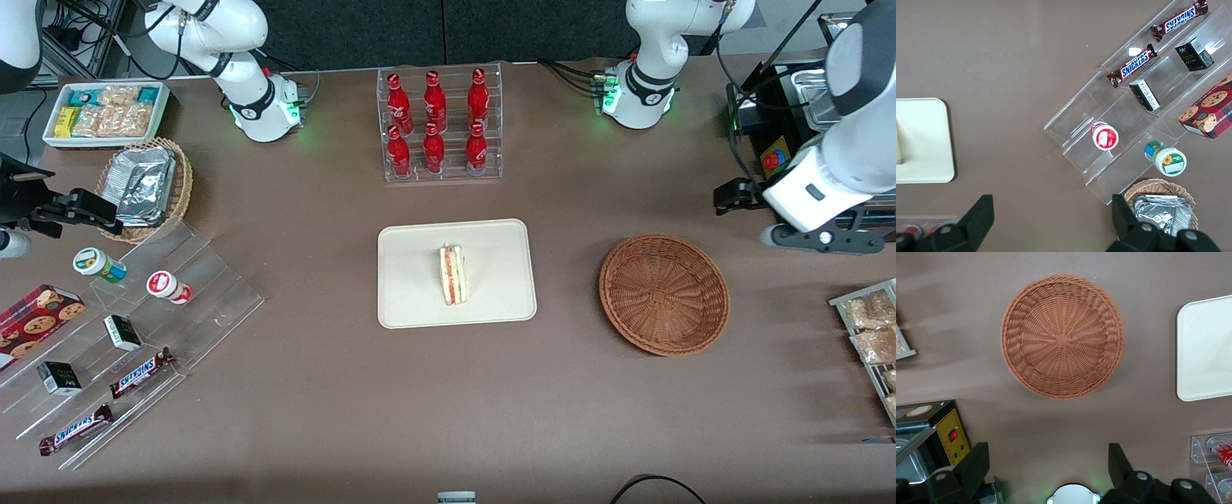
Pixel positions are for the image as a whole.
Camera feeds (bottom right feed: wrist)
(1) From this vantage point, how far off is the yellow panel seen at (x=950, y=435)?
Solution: 55.9 centimeters
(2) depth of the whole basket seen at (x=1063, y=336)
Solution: 51.4 centimeters
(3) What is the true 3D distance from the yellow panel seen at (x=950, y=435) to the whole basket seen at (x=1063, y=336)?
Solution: 41.0 centimeters
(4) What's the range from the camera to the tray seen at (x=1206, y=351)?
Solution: 53.0 centimeters
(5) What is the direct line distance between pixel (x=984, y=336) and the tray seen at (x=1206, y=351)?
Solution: 58.5 centimeters
